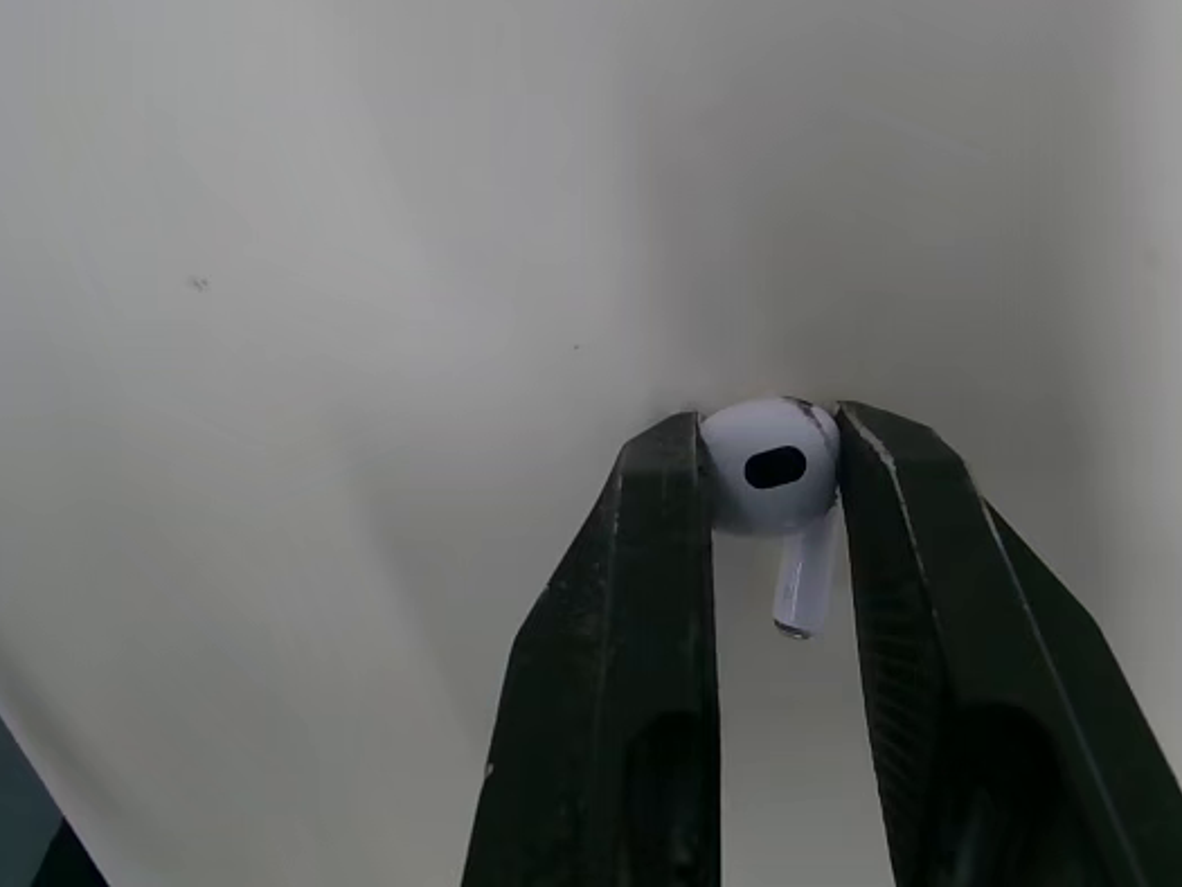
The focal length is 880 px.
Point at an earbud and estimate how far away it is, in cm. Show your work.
Pixel: (771, 446)
Edges: (724, 530), (832, 509)
Apparent size = sqrt((832 - 724)^2 + (530 - 509)^2) = 110 px
Actual size: about 1.2 cm
Depth = focal length * actual size / apparent size = 880 * 1.2 / 110 = 9.6 cm
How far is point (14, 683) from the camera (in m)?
0.111
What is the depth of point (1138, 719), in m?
0.061
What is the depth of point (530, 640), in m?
0.067
